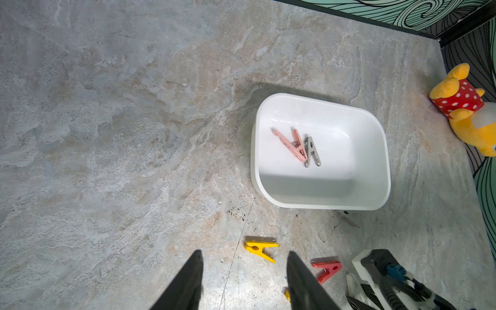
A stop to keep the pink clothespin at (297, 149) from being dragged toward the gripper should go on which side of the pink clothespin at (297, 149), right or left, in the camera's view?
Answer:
left
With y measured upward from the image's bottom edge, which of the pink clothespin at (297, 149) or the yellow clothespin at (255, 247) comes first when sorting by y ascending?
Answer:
the yellow clothespin
